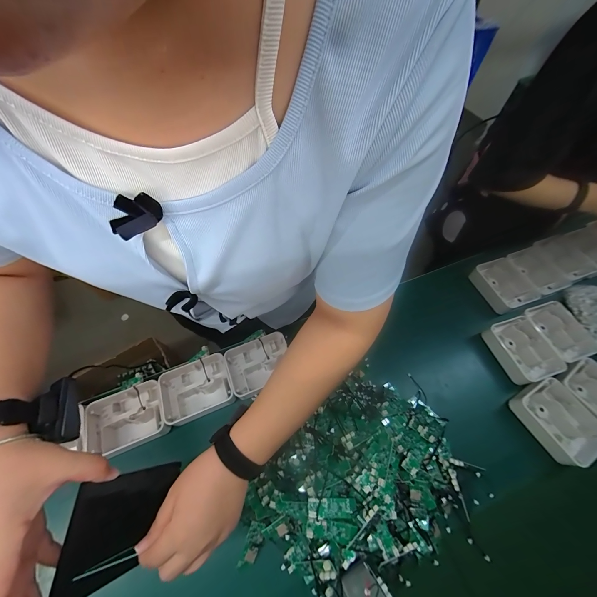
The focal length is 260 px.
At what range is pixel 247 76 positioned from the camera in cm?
14.0

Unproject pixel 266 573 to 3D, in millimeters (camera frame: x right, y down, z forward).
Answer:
(-49, 416, 396)

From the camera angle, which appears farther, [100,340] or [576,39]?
[100,340]

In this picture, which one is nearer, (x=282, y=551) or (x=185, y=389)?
(x=282, y=551)

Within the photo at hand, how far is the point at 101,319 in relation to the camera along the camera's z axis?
1276 mm

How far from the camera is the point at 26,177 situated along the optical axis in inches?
7.06

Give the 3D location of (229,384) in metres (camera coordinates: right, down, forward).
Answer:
(-0.132, 0.164, 0.501)

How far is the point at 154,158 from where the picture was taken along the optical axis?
0.575 ft

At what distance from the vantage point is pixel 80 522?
0.867 ft

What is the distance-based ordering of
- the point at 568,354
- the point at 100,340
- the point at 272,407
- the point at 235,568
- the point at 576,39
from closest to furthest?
the point at 272,407 → the point at 235,568 → the point at 576,39 → the point at 568,354 → the point at 100,340

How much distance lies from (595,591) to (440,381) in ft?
1.368

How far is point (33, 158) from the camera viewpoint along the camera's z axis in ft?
0.553

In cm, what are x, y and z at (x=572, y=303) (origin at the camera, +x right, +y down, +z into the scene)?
(62.3, 1.2, 59.5)

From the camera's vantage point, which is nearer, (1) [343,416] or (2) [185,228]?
(2) [185,228]

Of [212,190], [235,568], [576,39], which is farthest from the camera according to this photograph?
[576,39]

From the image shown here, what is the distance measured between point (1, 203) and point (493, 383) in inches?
29.74

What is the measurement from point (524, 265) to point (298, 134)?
2.561 feet

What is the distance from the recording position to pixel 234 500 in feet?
0.961

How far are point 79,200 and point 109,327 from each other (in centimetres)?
135.9

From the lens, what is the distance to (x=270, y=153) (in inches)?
6.53

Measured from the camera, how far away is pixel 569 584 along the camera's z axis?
1.568ft

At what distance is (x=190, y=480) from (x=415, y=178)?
37.3 centimetres

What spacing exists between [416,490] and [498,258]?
551 mm
